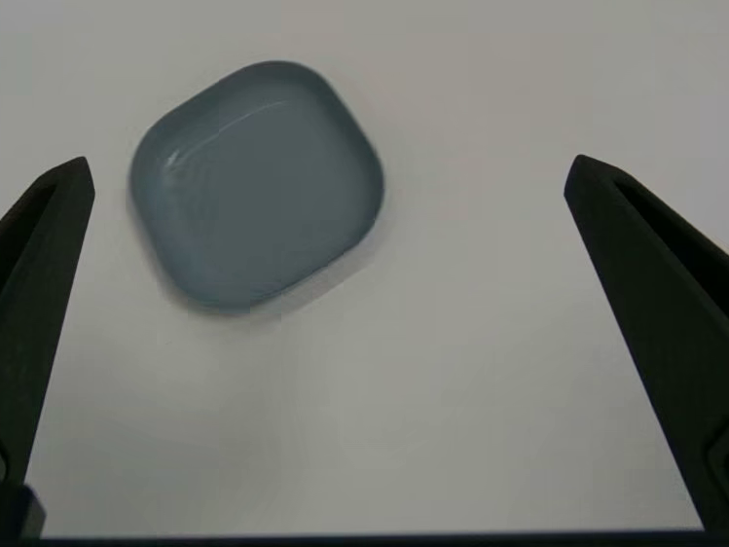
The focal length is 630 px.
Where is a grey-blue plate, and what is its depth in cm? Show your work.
Location: (257, 178)
Edge pixels: (153, 247), (354, 121)
Span in pixels = √((354 - 153)² + (247 - 121)²) = 237 px
Real span ≈ 13.7 cm
Depth = focal length · real span / span in pixels = 630 · 13.7 / 237 = 36.4 cm
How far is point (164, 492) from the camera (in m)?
0.330
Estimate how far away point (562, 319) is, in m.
0.310
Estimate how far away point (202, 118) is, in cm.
38.9
